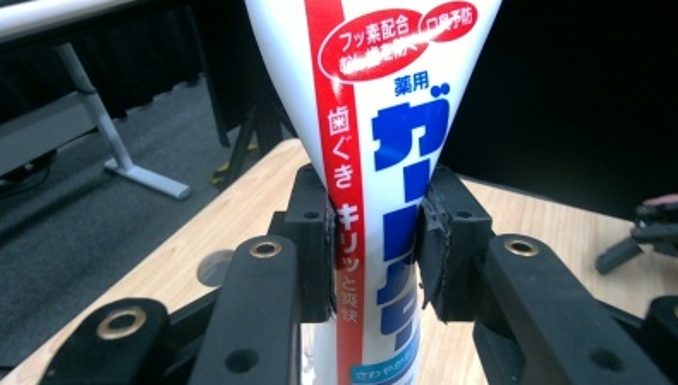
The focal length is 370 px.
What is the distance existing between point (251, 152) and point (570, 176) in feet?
4.324

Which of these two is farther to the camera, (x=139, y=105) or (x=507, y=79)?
(x=139, y=105)

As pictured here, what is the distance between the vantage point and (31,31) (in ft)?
2.419

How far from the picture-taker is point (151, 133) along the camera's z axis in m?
1.905

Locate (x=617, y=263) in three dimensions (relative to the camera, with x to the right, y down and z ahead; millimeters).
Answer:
(259, 66, 339)

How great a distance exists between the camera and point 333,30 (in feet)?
0.232

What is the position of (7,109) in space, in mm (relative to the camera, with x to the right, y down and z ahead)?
(-1303, -328, 1482)

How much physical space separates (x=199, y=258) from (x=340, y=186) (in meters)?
0.359

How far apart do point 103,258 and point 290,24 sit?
57.68 inches

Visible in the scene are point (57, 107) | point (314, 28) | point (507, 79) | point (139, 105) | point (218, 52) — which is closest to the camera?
point (314, 28)

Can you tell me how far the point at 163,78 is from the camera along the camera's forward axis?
2.176 m

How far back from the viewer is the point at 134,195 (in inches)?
60.10

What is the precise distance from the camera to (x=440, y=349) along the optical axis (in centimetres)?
30.7

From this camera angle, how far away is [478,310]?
81 mm

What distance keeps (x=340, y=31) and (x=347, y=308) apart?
7.0cm

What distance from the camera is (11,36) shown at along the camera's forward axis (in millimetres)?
714

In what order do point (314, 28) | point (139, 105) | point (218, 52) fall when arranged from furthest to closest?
point (139, 105) > point (218, 52) > point (314, 28)

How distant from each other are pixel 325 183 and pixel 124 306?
0.047 metres

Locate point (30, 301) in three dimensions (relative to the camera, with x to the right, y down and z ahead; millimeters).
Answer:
(-957, 338, 1159)

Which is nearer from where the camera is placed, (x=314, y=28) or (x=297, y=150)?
(x=314, y=28)

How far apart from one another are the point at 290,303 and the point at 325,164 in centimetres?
3.5

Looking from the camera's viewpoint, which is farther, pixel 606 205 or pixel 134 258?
pixel 134 258

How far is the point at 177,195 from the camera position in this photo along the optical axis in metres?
1.457
